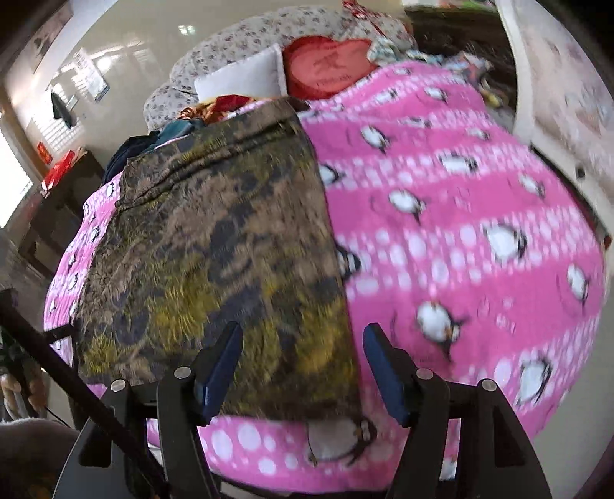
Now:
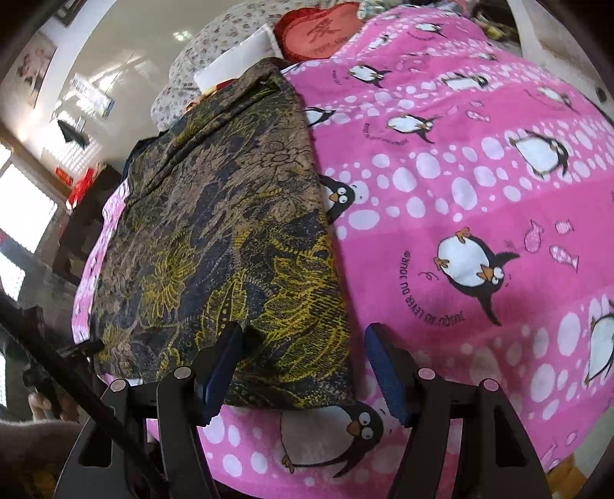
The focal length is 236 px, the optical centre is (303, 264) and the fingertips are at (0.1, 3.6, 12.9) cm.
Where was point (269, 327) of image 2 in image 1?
[299, 361]
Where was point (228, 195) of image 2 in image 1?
[249, 241]
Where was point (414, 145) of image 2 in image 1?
[408, 224]
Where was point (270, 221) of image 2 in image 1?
[296, 279]
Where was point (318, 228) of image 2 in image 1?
[336, 292]
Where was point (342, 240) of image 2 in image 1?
[351, 300]
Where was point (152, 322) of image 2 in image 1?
[168, 346]
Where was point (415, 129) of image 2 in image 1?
[411, 208]
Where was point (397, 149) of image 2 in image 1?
[395, 226]
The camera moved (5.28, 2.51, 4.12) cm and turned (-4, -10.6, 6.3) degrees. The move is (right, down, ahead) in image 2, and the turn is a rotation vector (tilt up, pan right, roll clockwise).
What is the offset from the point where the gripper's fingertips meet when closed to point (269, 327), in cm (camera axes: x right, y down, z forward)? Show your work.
Match in image 1: (299, 361)
Lens distortion: small
Corrected for the turn = (299, 361) rotated by (4, 10.6, -6.3) degrees = (352, 341)
Disparity in x = 352 - 269 = 83 px
Pixels from centre = 352 - 303 = 49 px
Depth = (focal length × move right - pixels from centre × move ahead) / disparity = (236 × 5.28 - 49 × 4.12) / 83 = (1246.08 - 201.88) / 83 = 1044.2 / 83 = 12.6 cm
Right of the camera = (x - centre x) × depth / focal length = (269 - 303) × 12.6 / 236 = -1.8 cm
Down from the camera = (y - centre y) × depth / focal length = (327 - 264) × 12.6 / 236 = 3.4 cm
Offset = (right, down, depth) - fingertips = (-1.8, 3.4, 12.6) - (0.1, 3.6, 12.9) = (-1.9, -0.2, -0.3) cm
Is that point where the fingertips would close? yes
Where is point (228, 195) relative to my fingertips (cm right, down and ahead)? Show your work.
Match in image 1: (249, 241)
Lens distortion: too large to triangulate
Depth by eye ≈ 19.8 cm
Right of the camera ≈ -6.7 cm
Down from the camera ≈ -6.1 cm
Offset = (right, down, depth) - fingertips = (-6.7, -6.1, 19.8) - (0.1, 3.6, 12.9) = (-6.8, -9.7, 6.9) cm
Is that point where the fingertips would close? no
